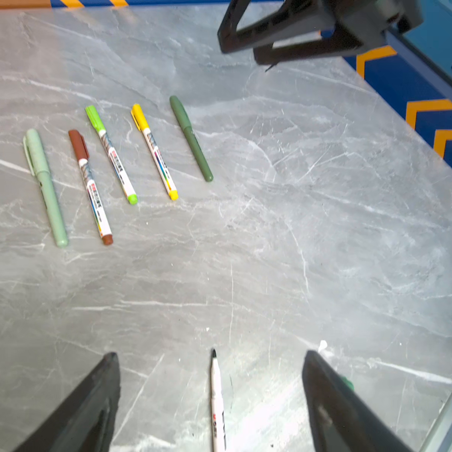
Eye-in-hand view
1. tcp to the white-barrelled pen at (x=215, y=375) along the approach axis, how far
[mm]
Looks like 82 mm.
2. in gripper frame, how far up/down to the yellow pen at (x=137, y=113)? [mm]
In the tool frame, the vertical correction needed to align with the yellow pen at (x=137, y=113) is 56 mm up.
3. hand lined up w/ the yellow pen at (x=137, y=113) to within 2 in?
No
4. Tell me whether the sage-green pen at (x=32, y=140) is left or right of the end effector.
Left, no doubt.
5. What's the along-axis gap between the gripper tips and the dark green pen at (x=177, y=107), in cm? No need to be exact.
Approximately 32 cm.
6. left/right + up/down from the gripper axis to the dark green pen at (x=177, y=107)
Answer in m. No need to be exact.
Move 0.05 m to the left and 0.06 m up.
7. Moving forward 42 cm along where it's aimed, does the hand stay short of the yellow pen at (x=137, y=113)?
No
